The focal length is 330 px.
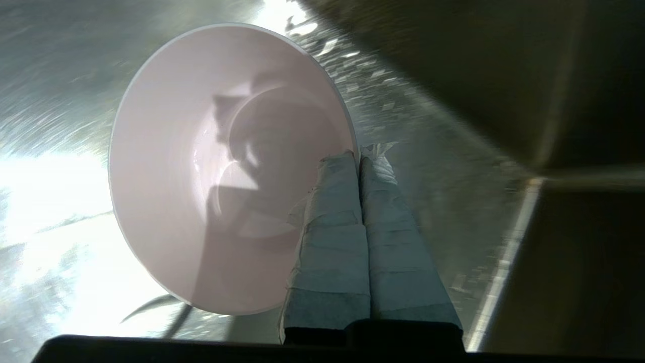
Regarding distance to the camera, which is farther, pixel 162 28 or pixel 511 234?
pixel 511 234

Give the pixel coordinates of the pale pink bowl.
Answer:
(221,167)

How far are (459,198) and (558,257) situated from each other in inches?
3.54

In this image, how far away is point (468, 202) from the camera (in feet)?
0.923

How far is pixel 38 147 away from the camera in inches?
7.55

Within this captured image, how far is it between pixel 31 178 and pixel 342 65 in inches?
8.51

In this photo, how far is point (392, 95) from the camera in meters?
0.262

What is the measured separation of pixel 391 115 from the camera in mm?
262

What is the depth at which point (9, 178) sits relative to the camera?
188mm

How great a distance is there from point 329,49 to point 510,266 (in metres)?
0.245

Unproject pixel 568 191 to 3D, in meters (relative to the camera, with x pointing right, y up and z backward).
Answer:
(0.213, -0.008, -0.279)

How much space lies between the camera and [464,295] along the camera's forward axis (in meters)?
0.280

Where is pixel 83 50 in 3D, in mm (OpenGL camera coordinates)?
(-149, 82, -198)

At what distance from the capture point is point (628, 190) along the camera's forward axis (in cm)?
24.0

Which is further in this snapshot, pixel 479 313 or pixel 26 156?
pixel 479 313

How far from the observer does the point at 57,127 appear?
0.637ft

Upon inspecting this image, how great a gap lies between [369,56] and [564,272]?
9.04 inches
